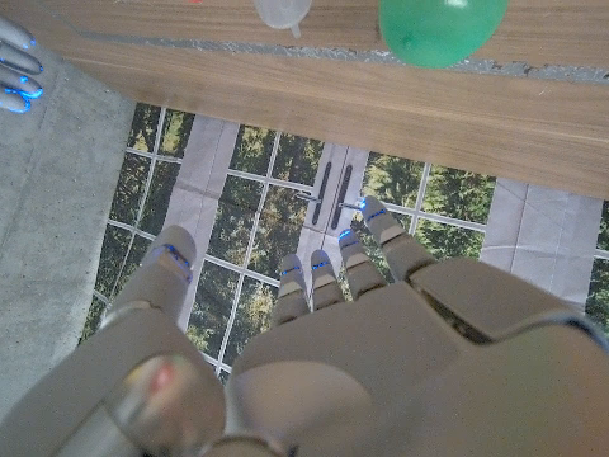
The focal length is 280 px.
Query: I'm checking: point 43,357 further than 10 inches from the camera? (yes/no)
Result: yes
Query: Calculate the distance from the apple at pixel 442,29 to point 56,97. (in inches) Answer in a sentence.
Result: Measured in 3D, the distance from the apple at pixel 442,29 to point 56,97 is 35.1 inches.
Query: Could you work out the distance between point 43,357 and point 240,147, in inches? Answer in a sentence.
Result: Measured point to point, point 43,357 and point 240,147 are 30.4 inches apart.
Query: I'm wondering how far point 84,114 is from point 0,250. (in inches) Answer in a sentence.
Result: Measured point to point, point 0,250 and point 84,114 are 13.9 inches apart.
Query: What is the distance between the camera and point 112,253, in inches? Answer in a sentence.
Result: The scene depth at point 112,253 is 32.8 inches.
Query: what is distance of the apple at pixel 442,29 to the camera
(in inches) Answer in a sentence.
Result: The camera is separated from the apple at pixel 442,29 by 6.1 inches.
